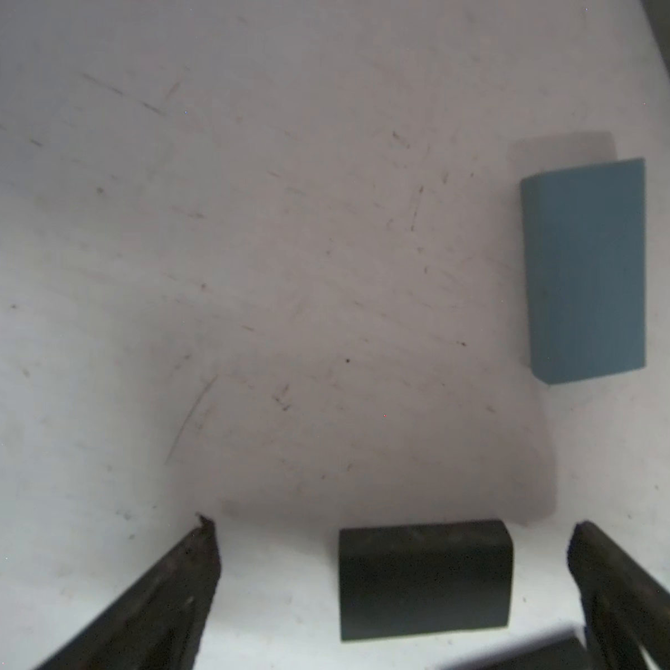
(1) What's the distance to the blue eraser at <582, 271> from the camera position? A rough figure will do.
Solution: 83mm.
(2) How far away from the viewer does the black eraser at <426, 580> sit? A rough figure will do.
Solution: 94mm.
